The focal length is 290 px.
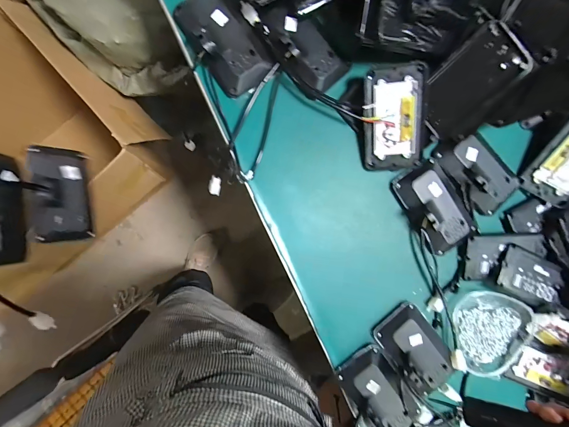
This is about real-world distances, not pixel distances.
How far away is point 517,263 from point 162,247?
3.924ft

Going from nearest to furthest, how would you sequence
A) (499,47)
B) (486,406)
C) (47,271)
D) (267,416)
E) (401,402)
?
1. (267,416)
2. (486,406)
3. (499,47)
4. (401,402)
5. (47,271)

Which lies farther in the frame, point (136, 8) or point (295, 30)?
point (136, 8)

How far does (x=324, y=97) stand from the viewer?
1.553ft

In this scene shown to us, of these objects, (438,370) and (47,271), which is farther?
(47,271)

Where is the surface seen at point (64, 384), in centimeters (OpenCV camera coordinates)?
(-56.3, 43.6, 73.3)

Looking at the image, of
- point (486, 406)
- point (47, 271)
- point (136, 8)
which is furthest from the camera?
point (47, 271)

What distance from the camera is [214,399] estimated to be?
0.292 meters

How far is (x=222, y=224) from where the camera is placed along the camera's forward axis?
49.90 inches

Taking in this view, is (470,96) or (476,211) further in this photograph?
(476,211)

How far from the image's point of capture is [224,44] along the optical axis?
43.4 centimetres

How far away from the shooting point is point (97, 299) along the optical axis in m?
1.170

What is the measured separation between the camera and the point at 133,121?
800 mm

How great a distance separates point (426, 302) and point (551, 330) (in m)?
0.237

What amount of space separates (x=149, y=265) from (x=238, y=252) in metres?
0.383

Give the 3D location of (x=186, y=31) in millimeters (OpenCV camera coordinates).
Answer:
(-152, -281, 441)

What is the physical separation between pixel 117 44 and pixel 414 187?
67.4 centimetres

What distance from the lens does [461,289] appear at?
0.515 m

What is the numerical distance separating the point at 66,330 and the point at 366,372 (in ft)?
3.888

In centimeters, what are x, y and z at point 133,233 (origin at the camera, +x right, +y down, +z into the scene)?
(-63.5, 8.4, 121.0)

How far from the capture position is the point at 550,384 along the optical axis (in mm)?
530

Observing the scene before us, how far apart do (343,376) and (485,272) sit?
31.5 centimetres

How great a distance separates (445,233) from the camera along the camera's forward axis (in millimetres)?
497
